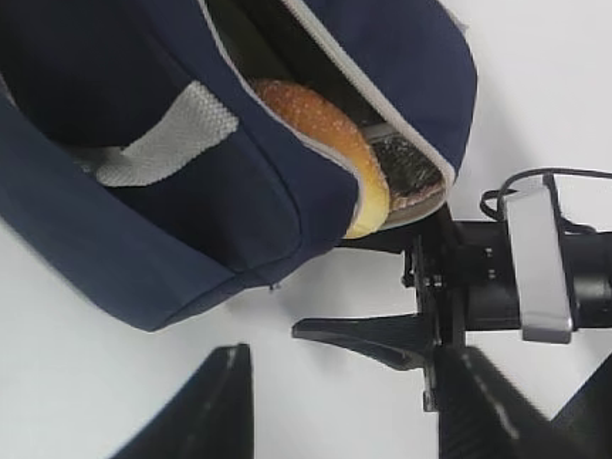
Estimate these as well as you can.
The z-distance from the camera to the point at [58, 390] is 365 mm.
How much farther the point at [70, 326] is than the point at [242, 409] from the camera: 264 mm.
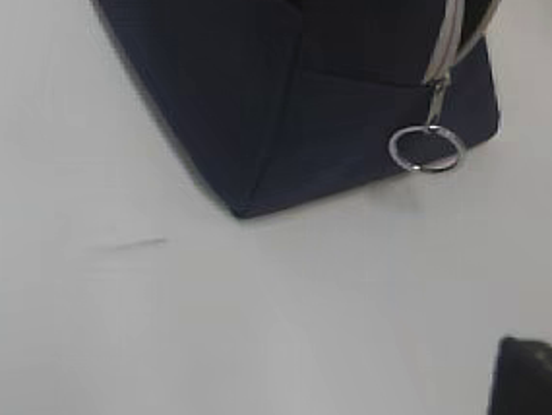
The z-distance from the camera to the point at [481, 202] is 408 mm.
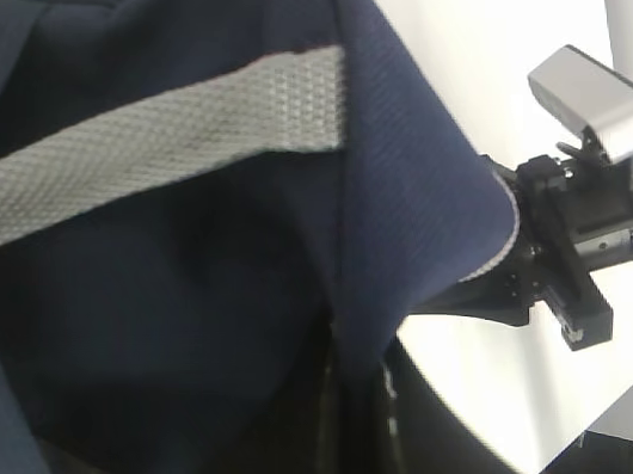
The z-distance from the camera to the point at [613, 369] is 683 mm.
